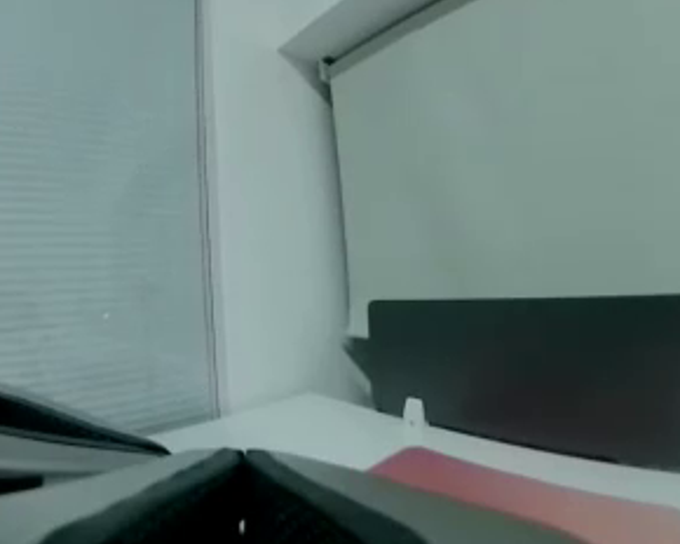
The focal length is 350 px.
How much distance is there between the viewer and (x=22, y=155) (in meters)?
0.49

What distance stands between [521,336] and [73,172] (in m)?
0.88

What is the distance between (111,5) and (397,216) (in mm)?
911

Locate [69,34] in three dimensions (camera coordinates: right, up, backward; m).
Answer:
(-0.574, 0.556, -0.556)

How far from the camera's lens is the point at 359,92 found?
0.99 m

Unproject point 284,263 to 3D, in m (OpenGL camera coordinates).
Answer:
(-0.144, 0.022, -0.935)

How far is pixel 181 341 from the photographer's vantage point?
0.73 m

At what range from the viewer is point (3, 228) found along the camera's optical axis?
18.34 inches

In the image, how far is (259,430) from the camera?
2.259 ft

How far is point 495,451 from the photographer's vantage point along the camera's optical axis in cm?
57.2

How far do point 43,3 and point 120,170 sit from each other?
0.46 m

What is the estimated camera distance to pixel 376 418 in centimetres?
74.8

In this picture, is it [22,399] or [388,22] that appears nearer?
[22,399]

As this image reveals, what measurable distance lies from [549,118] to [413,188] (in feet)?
1.15

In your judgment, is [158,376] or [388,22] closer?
[158,376]

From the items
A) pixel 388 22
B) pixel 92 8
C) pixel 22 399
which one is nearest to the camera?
pixel 22 399

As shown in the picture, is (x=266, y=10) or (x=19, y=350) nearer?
(x=19, y=350)

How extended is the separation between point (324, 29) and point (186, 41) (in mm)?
394

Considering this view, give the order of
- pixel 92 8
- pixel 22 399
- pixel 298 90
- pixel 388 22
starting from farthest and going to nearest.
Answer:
pixel 298 90 → pixel 388 22 → pixel 92 8 → pixel 22 399

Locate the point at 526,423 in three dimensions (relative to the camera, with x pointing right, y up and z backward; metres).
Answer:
(0.316, -0.243, -0.559)

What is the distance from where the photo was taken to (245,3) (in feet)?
2.97

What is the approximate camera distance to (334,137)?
3.671 feet

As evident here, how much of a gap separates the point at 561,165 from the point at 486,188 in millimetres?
164
